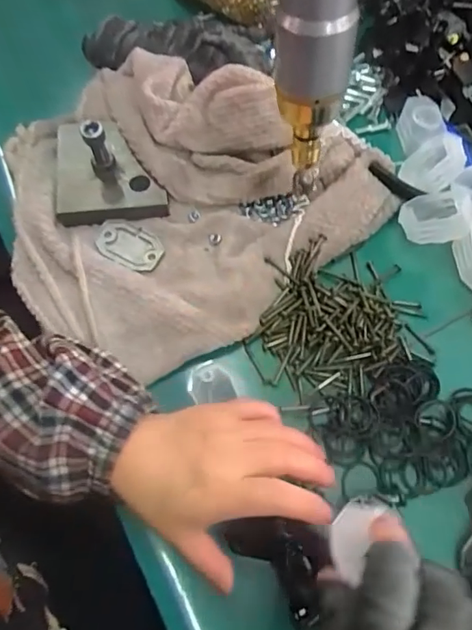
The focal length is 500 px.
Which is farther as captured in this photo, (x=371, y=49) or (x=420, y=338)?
(x=371, y=49)

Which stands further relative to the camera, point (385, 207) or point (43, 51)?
point (43, 51)

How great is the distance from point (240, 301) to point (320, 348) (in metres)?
0.075

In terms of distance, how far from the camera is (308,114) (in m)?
0.284

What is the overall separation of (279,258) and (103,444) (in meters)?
0.200

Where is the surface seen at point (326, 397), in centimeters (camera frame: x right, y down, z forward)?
(7.0, 6.4, 38.8)

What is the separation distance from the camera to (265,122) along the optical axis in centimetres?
42.4

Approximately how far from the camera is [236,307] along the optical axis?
400 millimetres

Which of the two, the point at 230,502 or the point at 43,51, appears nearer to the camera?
the point at 230,502

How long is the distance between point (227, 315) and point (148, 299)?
0.211 feet

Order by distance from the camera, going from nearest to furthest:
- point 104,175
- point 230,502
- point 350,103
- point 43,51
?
point 230,502
point 104,175
point 350,103
point 43,51

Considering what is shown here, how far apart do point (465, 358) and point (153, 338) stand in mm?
263

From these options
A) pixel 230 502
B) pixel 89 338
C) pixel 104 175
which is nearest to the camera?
pixel 230 502

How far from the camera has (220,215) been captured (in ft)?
1.436

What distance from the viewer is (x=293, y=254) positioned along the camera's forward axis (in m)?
0.413

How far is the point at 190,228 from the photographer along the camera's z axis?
43.2 centimetres

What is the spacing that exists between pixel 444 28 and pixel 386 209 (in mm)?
195

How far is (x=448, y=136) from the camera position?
44.3cm

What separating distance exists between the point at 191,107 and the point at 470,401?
331 mm

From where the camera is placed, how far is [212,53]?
47.8 centimetres

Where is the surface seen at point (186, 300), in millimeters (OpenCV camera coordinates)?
(-40, -12, 406)

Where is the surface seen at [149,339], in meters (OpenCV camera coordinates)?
(-0.067, 0.019, 0.391)

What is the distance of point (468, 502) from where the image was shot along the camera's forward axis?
367 millimetres
